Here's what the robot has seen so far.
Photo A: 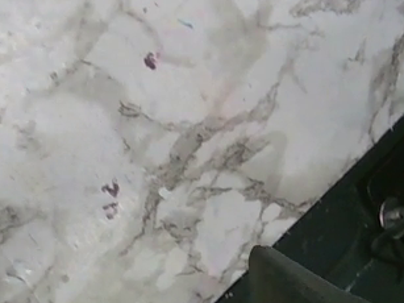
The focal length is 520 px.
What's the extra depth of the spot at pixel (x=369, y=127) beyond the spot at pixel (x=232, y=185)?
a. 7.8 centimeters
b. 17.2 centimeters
a. 7.8 centimeters
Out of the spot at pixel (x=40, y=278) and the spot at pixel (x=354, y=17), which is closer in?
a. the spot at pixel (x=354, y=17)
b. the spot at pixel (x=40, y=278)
b. the spot at pixel (x=40, y=278)
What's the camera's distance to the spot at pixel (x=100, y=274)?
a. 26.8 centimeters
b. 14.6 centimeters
a. 26.8 centimeters
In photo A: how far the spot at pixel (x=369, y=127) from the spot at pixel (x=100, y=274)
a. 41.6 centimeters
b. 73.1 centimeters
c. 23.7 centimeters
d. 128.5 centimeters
c. 23.7 centimeters
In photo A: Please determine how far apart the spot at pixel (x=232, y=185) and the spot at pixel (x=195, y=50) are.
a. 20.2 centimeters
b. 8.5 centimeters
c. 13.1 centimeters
b. 8.5 centimeters
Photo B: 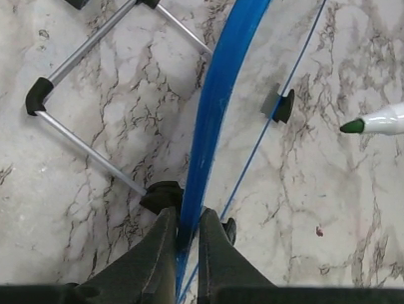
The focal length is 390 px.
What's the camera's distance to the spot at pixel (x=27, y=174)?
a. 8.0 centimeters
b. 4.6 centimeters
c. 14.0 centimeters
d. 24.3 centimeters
d. 24.3 centimeters
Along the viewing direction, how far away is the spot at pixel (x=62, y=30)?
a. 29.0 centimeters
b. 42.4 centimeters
a. 29.0 centimeters
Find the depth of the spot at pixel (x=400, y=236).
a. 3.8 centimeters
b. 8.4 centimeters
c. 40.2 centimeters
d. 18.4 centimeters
c. 40.2 centimeters
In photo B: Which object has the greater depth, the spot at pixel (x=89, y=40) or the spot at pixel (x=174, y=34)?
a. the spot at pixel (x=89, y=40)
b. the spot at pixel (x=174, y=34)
b. the spot at pixel (x=174, y=34)
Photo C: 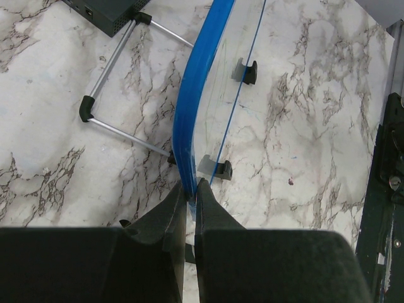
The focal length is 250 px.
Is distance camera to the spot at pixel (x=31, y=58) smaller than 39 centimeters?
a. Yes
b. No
a. Yes
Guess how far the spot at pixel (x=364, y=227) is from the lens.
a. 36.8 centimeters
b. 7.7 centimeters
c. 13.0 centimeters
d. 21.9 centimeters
a. 36.8 centimeters
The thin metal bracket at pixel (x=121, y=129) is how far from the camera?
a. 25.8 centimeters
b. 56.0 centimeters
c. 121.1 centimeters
a. 25.8 centimeters
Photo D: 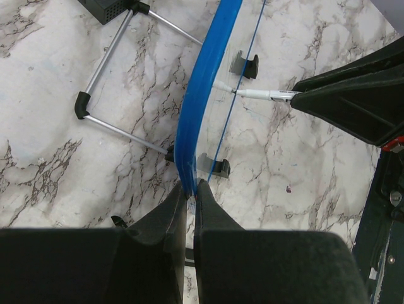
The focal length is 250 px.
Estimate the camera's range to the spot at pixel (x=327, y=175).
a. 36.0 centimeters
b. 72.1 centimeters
a. 36.0 centimeters
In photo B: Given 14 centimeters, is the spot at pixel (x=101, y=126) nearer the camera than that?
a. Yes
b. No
b. No
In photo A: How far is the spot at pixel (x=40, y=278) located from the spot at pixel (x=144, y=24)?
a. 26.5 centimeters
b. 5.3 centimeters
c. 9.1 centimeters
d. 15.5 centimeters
d. 15.5 centimeters
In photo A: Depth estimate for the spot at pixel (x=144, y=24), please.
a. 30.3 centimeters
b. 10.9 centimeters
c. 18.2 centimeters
a. 30.3 centimeters
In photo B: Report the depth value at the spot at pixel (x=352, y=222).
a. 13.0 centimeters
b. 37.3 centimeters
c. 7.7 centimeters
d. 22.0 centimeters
b. 37.3 centimeters
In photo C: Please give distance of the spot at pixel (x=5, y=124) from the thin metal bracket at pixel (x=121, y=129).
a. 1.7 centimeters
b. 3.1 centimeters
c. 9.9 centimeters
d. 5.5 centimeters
c. 9.9 centimeters
